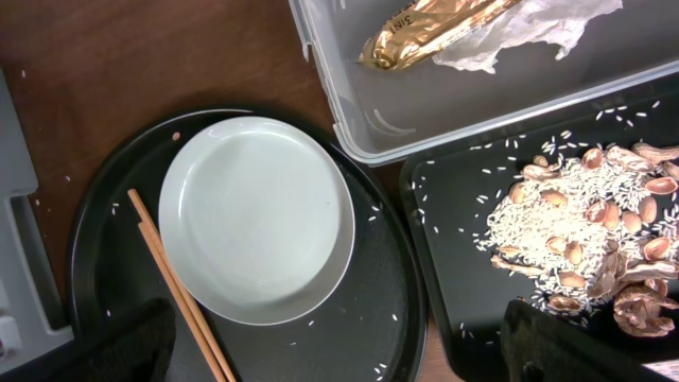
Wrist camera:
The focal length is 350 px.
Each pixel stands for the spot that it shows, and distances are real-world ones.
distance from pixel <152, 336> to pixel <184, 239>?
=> Somewhere around 26.9 centimetres.
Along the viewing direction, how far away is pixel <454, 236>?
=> I'd estimate 28.9 centimetres.
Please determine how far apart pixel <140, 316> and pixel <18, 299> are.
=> About 37.3 centimetres, straight-line.
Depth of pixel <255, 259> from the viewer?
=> Maybe 32.6 centimetres.
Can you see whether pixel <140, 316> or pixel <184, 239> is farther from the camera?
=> Looks like pixel <184, 239>.
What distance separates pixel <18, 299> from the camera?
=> Pixel <18, 299> sits about 33.2 centimetres away.
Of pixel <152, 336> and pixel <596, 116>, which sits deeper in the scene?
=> Pixel <596, 116>.
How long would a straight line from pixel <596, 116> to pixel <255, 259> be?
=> Roughly 31.0 centimetres in a straight line.
